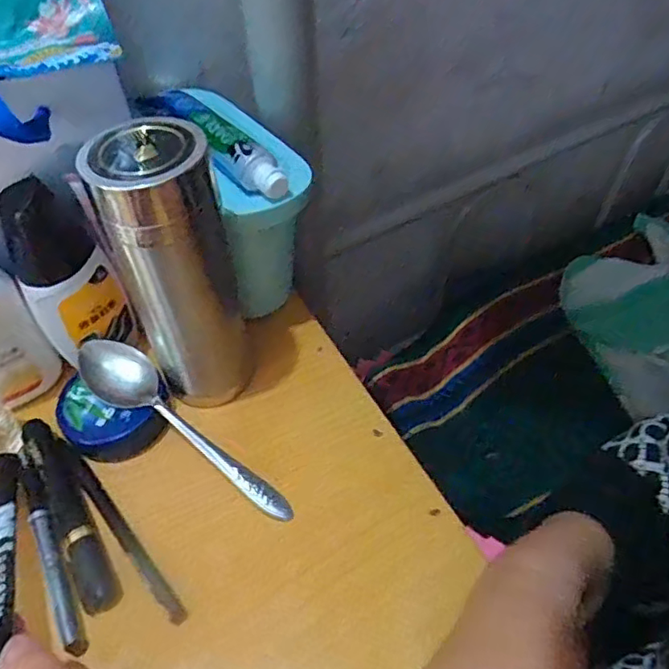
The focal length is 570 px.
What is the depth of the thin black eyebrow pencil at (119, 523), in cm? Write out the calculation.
Edge pixels: (59, 438), (182, 621)
Real span parallel to the image plane ≈ 13.0 cm
Apparent span = √((182 − 59)² + (621 − 438)²) = 220 px
Depth = focal length × real span ÷ apparent span = 570 × 13.0 ÷ 220 = 33.7 cm
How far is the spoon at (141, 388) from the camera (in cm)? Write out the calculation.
Edge pixels: (78, 360), (293, 511)
Real span parallel to the image plane ≈ 16.6 cm
Apparent span = √((293 − 78)² + (511 − 360)²) = 263 px
Depth = focal length × real span ÷ apparent span = 570 × 16.6 ÷ 263 = 36.0 cm
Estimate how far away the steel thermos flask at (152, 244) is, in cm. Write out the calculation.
Edge pixels: (134, 118), (196, 407)
Real span parallel to the image plane ≈ 17.9 cm
Apparent span = √((196 − 134)² + (407 − 118)²) = 296 px
Depth = focal length × real span ÷ apparent span = 570 × 17.9 ÷ 296 = 34.5 cm
